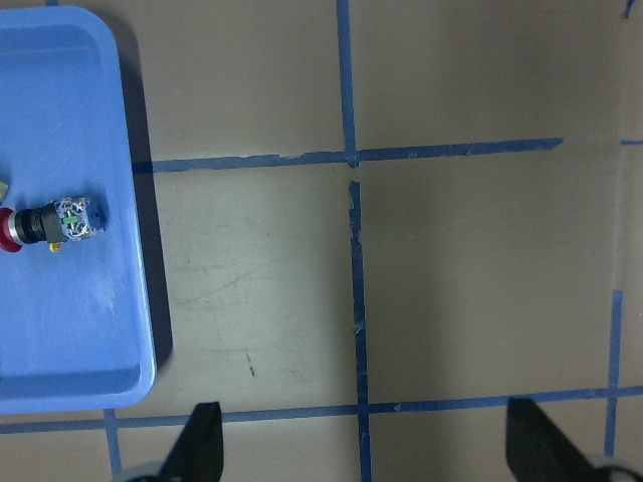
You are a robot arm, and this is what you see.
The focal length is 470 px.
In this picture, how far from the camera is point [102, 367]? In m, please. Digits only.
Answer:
0.429
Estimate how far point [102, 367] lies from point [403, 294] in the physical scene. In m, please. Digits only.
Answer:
0.284
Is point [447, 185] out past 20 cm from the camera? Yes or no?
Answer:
Yes
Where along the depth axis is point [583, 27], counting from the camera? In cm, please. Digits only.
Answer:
39.0
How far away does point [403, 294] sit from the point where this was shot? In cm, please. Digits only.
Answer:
42.6
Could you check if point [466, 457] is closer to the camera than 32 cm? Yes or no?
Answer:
No
